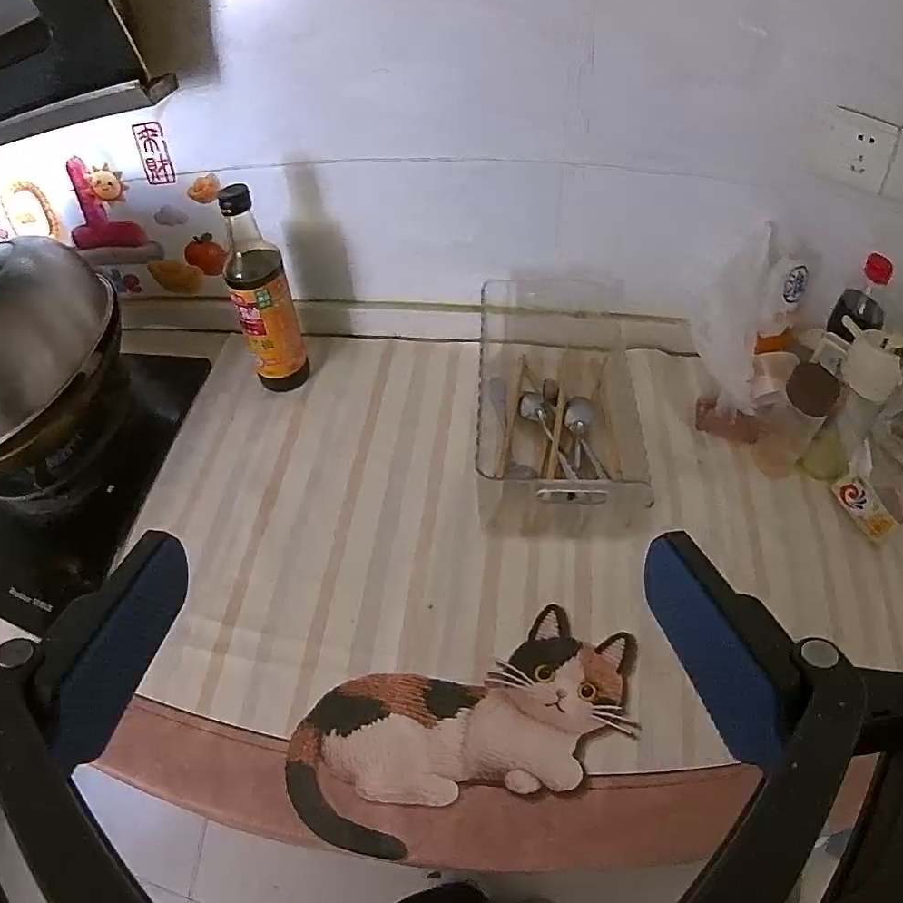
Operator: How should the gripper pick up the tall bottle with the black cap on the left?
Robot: Grip it firmly around its body and keep it upright so that it doesn't tip or spill.
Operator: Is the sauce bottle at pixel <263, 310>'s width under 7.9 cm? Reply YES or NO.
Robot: YES
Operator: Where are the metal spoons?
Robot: The spoons are in the clear plastic container on the striped mat.
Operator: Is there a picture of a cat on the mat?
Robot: Yes, a calico cat is pictured along the front edge of the mat.
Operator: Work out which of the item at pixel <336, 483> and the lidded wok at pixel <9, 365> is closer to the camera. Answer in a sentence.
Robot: Of the two, the item at pixel <336, 483> and the lidded wok at pixel <9, 365>, the one nearest the camera is the lidded wok.
